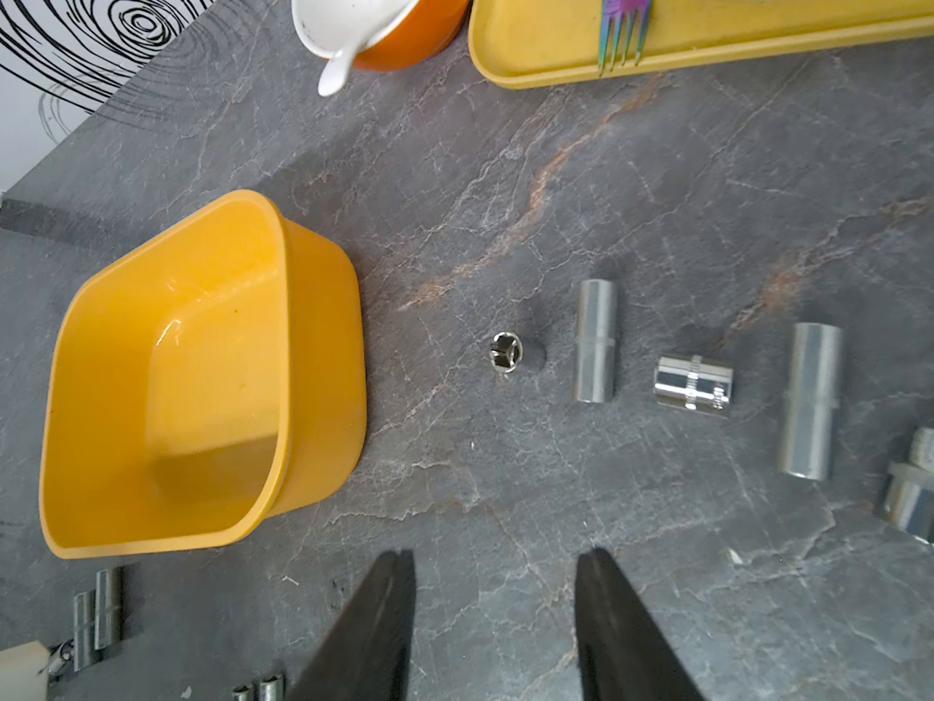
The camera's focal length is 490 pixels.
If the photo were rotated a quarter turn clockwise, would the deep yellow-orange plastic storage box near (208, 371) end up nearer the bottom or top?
top
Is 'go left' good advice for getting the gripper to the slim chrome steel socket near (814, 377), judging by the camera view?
no
